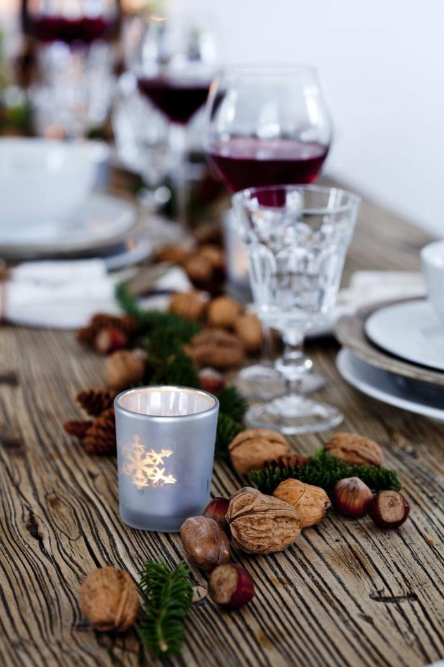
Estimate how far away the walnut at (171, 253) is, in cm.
138.9
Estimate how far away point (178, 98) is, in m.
1.60
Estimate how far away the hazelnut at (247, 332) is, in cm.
106.3
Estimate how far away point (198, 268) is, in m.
1.30
